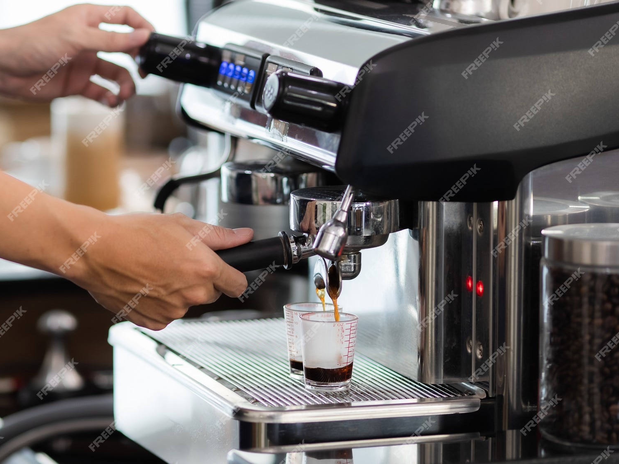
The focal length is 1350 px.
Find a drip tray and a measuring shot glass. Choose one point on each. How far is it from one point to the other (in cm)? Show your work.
Drip tray: at (268, 380), depth ≈ 112.8 cm
Measuring shot glass: at (327, 350), depth ≈ 107.8 cm
Difference in the image plane ≈ 5.4 cm
Depth difference = 112.8 - 107.8 = 5.0 cm
Straight-line distance = √(difference in the image plane² + depth difference²) = √(5.4² + 5.0²) = 7.4 cm
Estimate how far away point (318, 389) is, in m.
1.095
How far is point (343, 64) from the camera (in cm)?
107.7
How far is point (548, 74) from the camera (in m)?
1.016
